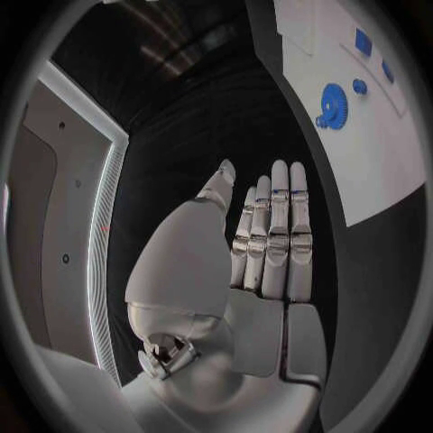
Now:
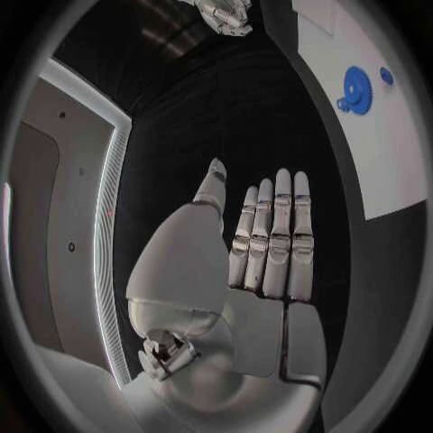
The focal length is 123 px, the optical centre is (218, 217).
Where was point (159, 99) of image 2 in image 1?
[155, 117]
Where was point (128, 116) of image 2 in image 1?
[125, 133]
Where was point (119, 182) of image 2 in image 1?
[114, 199]
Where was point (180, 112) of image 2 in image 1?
[176, 130]
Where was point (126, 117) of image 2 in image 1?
[123, 133]
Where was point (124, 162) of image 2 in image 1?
[120, 179]
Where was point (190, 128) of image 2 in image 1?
[185, 147]
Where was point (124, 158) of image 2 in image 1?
[120, 174]
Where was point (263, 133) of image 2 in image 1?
[257, 153]
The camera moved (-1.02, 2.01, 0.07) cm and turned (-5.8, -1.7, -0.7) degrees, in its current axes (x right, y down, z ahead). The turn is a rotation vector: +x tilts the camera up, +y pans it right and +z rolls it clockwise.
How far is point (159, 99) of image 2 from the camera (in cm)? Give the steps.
In image 1: (155, 117)
Lens distortion: too large to triangulate
Estimated depth ~ 100.4 cm
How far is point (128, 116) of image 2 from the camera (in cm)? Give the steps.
In image 1: (125, 133)
Lens distortion: too large to triangulate
Estimated depth ~ 116.2 cm
